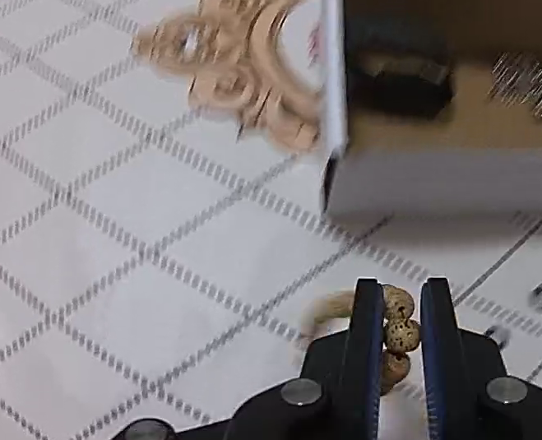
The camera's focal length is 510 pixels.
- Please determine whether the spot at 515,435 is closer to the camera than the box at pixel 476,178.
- Yes
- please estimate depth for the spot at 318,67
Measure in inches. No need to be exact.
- About 12 in
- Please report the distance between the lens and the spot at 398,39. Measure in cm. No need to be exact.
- About 24 cm
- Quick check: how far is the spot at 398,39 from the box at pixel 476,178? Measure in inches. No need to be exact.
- About 3 in
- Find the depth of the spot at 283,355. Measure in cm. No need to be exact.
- About 24 cm
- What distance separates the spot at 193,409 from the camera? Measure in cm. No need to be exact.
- About 23 cm
